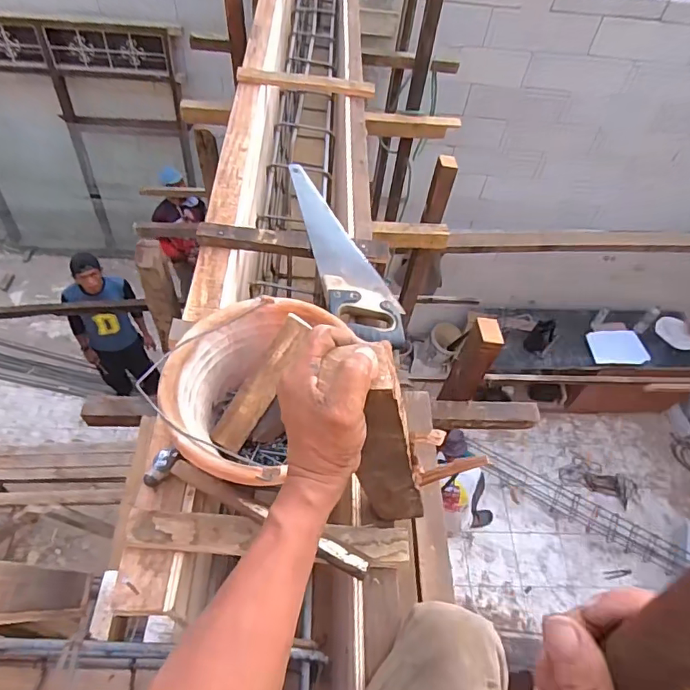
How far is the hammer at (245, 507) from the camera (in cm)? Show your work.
Edges: (148, 467), (368, 564)
True size across the line of sight: about 29.0 cm
Size in the image = sqrt((368 - 148)^2 + (564 - 467)^2) = 240 px
Focal length: about 500 px
Depth = focal length * true size / size in the image = 500 * 29.0 / 240 = 60.4 cm
